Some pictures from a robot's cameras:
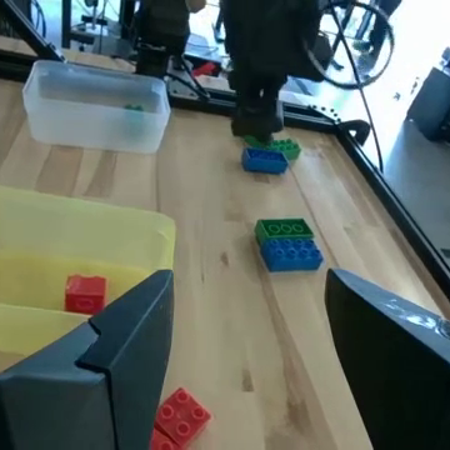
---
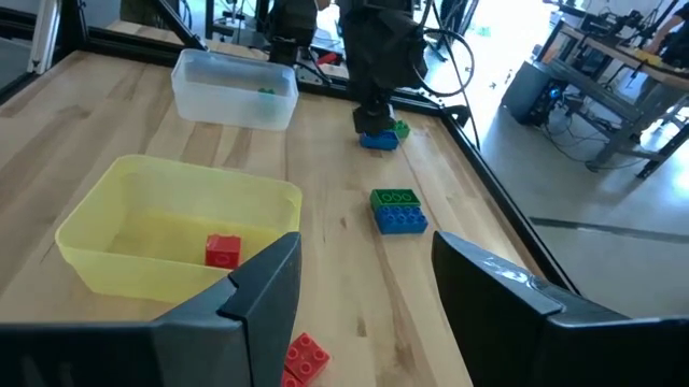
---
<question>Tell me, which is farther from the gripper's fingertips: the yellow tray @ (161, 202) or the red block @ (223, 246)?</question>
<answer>the yellow tray</answer>
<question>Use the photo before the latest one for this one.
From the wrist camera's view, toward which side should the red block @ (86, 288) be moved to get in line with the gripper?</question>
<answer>right</answer>
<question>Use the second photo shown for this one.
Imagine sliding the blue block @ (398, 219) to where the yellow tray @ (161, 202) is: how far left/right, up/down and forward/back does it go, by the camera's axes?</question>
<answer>0.267 m to the left, then 0.024 m up, then 0.072 m back</answer>
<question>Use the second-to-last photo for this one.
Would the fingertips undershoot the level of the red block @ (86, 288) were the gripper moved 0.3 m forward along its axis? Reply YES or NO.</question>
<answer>NO</answer>
